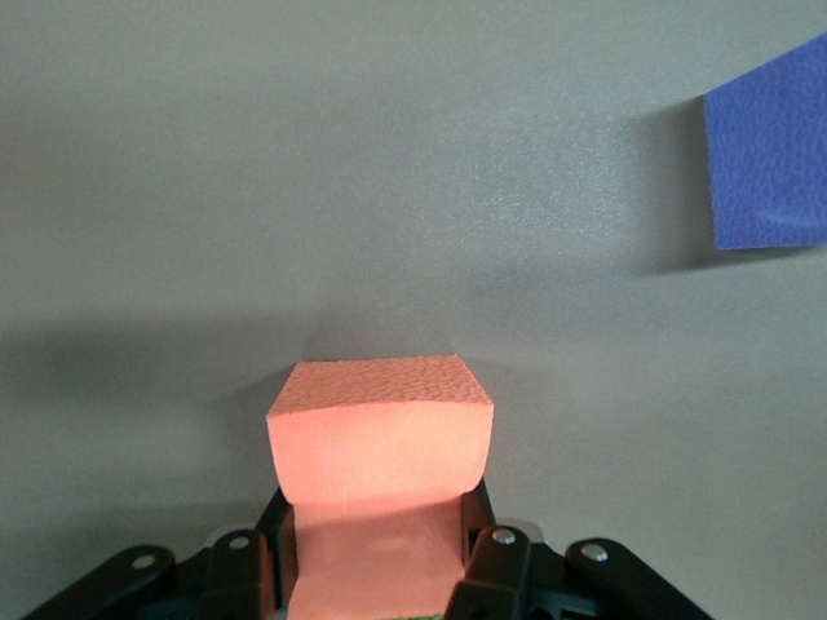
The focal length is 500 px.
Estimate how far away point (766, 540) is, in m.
0.209
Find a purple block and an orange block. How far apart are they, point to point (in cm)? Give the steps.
Purple block: at (768, 115), depth ≈ 16.0 cm
Orange block: at (380, 439), depth ≈ 13.2 cm
Gap in the image plane ≈ 15.7 cm
Depth gap = 16.0 - 13.2 = 2.8 cm
Distance = sqrt(gap in the image plane^2 + depth gap^2) = sqrt(15.7^2 + 2.8^2) = 15.9 cm
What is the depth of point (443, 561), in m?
0.138
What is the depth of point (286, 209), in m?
0.185
